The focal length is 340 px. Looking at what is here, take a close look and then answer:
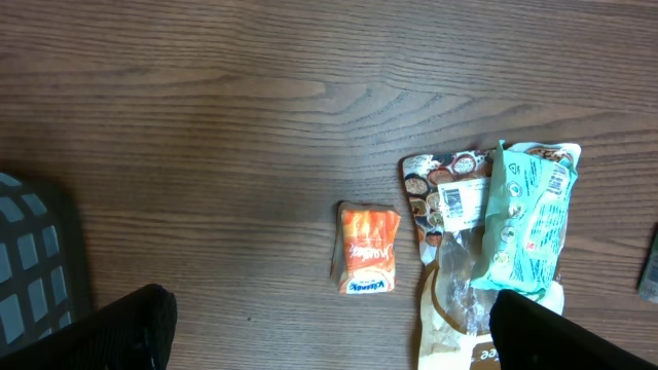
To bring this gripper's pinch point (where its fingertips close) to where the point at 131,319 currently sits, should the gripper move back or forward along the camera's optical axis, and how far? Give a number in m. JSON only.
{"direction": "back", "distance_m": 0.017}

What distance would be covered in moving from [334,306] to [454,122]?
0.201 meters

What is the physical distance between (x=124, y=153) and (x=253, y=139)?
110 millimetres

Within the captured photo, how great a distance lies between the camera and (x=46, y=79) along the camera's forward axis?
0.886 ft

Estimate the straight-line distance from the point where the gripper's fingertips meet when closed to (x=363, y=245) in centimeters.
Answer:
18.1

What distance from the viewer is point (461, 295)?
0.284 metres

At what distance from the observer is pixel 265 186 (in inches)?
11.56

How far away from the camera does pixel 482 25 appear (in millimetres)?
286

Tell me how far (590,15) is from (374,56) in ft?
0.643

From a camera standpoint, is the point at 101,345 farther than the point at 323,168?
No

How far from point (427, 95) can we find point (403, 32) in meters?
0.057

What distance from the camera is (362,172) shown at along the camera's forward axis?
29.7 cm

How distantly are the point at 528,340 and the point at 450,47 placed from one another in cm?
26.7

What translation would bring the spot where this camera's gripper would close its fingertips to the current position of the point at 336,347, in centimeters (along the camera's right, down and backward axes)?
(0.7, 12.2, -22.4)

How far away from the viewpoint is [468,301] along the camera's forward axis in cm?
28.3

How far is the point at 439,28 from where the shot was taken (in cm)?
28.5

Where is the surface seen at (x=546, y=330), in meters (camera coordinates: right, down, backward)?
(0.048, 0.032, -0.073)

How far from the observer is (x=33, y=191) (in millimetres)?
242

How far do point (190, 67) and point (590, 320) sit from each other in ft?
1.475

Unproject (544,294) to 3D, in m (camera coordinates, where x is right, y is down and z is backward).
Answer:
(0.172, 0.087, -0.265)

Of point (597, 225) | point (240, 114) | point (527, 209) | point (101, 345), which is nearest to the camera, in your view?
point (101, 345)

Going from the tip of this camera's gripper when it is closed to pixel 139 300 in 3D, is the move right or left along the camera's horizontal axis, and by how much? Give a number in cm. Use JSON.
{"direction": "left", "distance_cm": 4.7}

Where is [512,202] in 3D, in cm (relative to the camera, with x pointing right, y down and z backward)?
(13.9, 1.3, -25.4)

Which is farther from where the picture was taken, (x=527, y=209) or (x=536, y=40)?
(x=536, y=40)

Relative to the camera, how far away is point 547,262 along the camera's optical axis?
0.876 ft

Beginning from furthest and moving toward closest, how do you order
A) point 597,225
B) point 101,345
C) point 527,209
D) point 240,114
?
point 597,225
point 240,114
point 527,209
point 101,345
